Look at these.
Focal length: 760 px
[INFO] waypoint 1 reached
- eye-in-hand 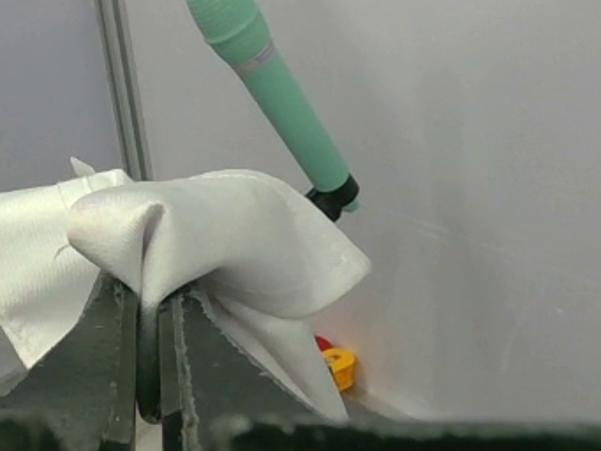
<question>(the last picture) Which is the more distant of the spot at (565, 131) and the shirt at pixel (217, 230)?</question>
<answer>My answer is the spot at (565, 131).</answer>
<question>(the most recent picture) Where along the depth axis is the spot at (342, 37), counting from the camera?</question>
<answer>The spot at (342, 37) sits about 752 mm away.</answer>
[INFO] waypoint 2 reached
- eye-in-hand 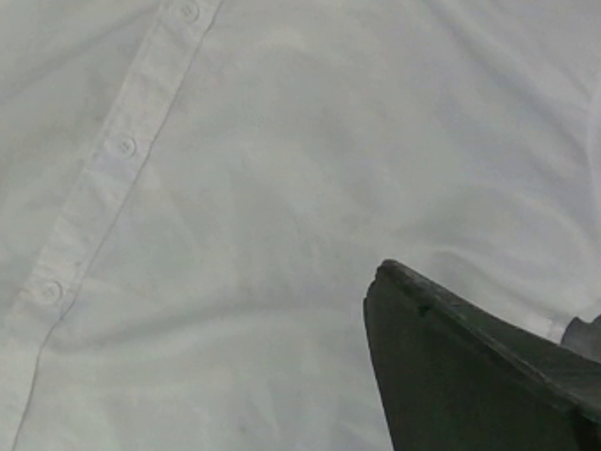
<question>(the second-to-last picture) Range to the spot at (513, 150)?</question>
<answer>Around 678 mm.</answer>
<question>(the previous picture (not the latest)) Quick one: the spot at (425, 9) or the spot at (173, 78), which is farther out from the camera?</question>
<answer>That's the spot at (173, 78).</answer>
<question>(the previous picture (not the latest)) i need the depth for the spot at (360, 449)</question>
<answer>Roughly 35 mm.</answer>
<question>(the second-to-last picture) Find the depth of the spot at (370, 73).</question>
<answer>The camera is 745 mm from the spot at (370, 73).</answer>
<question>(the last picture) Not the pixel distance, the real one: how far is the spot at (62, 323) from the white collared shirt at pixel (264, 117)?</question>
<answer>approx 143 mm</answer>
